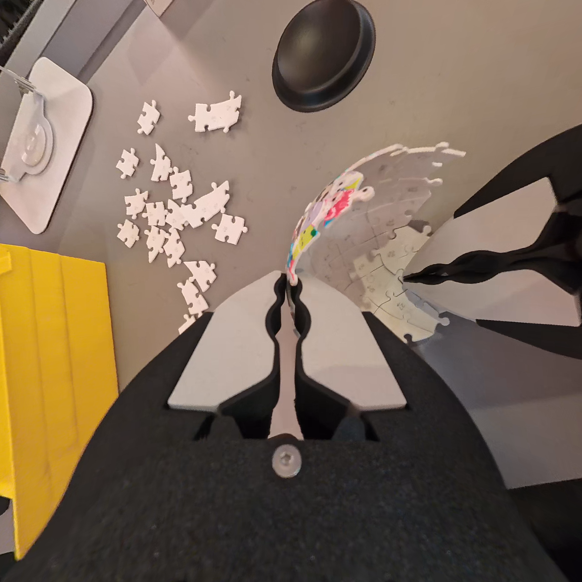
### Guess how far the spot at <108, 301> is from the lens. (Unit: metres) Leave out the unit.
0.313

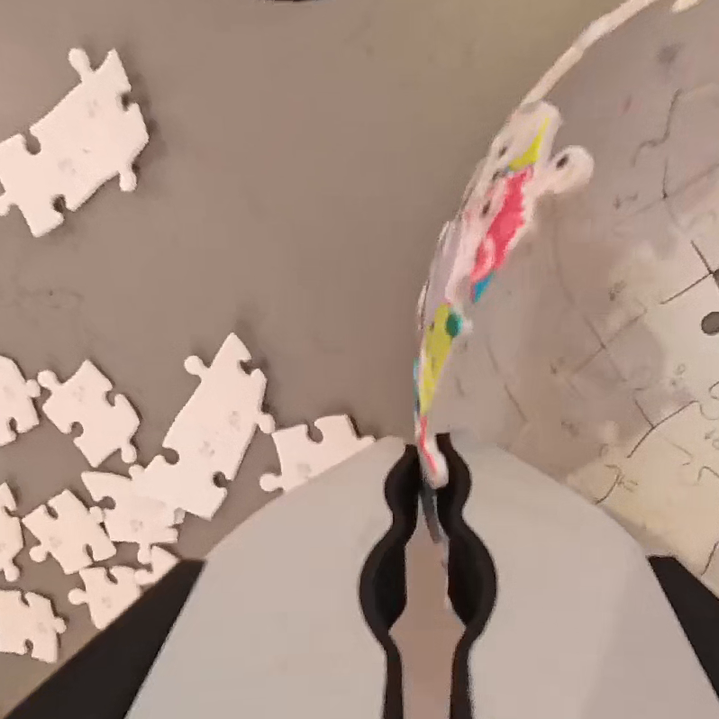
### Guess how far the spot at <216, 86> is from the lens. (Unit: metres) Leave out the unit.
0.225

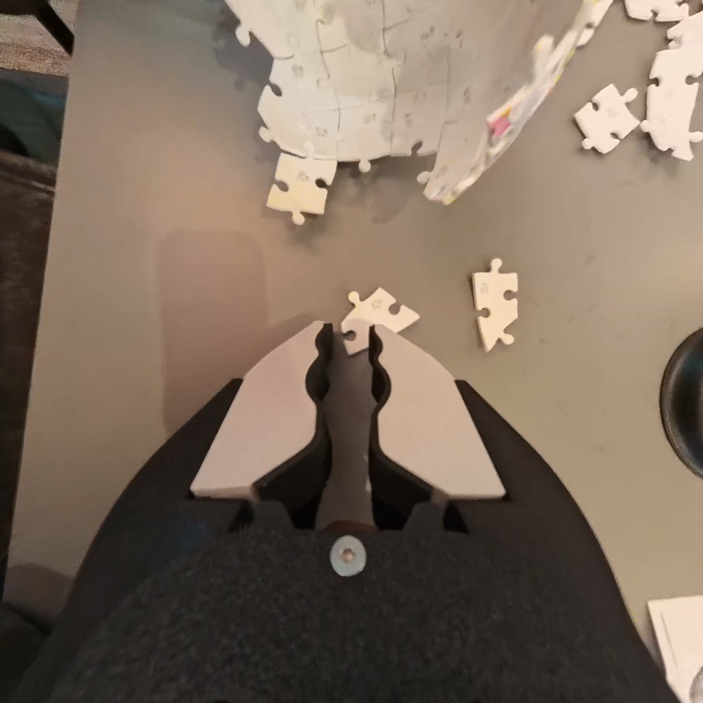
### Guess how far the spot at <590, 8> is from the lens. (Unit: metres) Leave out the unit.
0.065

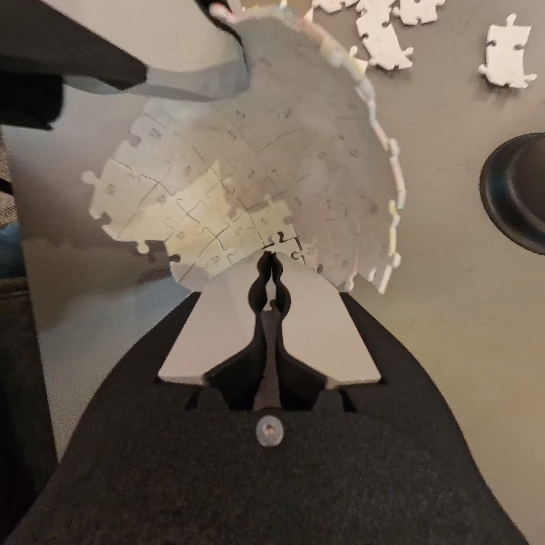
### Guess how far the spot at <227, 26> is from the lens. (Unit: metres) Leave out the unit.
0.073

